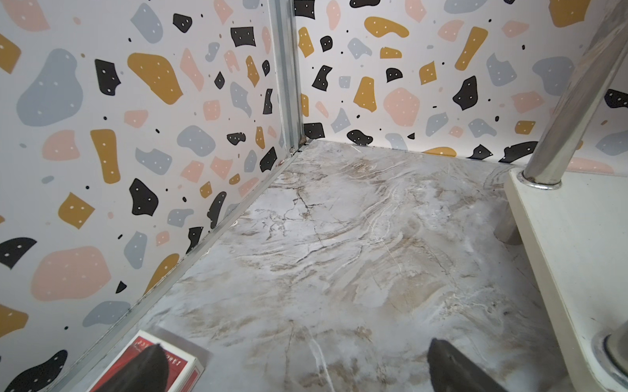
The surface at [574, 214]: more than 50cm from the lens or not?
no
